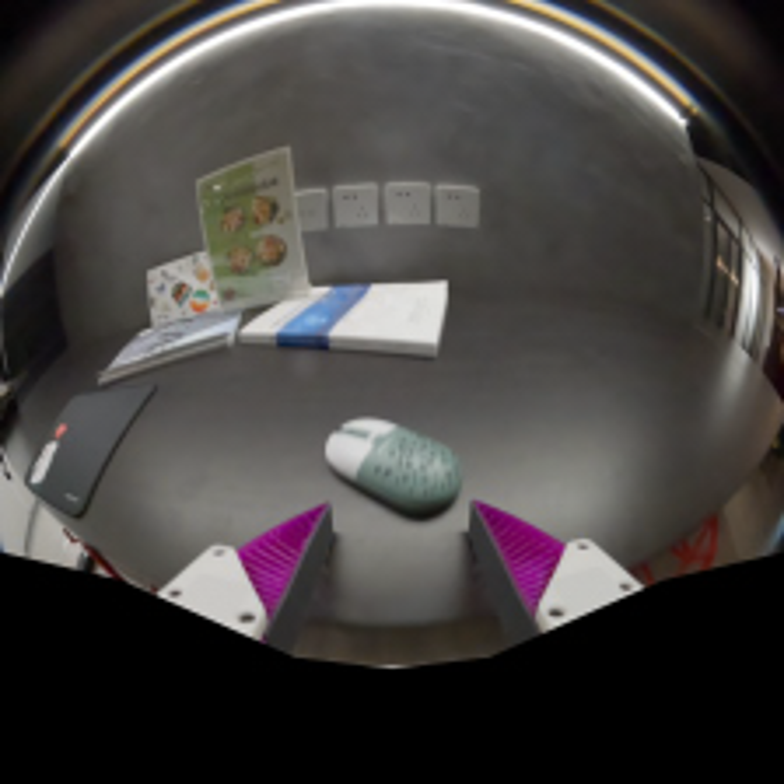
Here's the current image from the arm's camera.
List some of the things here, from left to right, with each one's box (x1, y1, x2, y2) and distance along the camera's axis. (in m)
white book: [98, 312, 242, 385], 0.466 m
white patterned card: [147, 252, 220, 326], 0.555 m
thin booklet: [196, 147, 308, 312], 0.469 m
white book: [238, 280, 448, 357], 0.441 m
white wall socket: [298, 189, 329, 231], 0.516 m
green and white computer mouse: [326, 416, 462, 514], 0.199 m
white wall socket: [332, 182, 378, 228], 0.522 m
white wall socket: [385, 182, 434, 224], 0.522 m
white wall socket: [434, 186, 480, 228], 0.524 m

